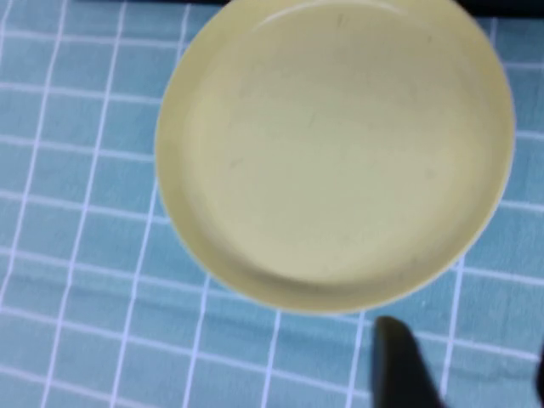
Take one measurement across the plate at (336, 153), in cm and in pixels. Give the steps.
Real size ≈ 21.5 cm
Edges: (156, 156), (512, 156)
Size in pixels = 512 − 156 = 356 px
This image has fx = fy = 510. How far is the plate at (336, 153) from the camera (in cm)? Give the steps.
Depth = focal length × real size / size in pixels = 510 × 21.5 / 356 = 30.8 cm
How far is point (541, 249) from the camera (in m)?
0.31
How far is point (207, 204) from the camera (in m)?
0.35
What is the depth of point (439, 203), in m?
0.31
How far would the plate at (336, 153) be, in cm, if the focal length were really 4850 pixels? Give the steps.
Depth = focal length × real size / size in pixels = 4850 × 21.5 / 356 = 292.9 cm
